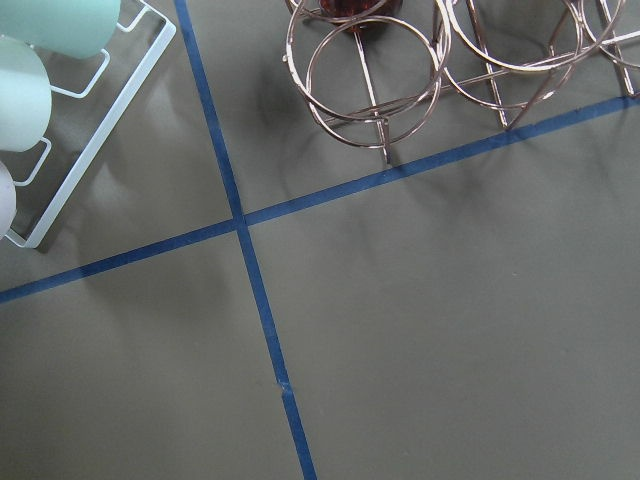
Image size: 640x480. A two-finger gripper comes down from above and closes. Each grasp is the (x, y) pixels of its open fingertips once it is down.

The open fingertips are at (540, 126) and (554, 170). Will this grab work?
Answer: No

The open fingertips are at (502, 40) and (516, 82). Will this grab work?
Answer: No

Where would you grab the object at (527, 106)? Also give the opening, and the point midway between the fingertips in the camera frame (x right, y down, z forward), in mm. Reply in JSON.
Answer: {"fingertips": [[511, 92], [525, 135]], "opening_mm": 30, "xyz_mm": [130, -85, 306]}

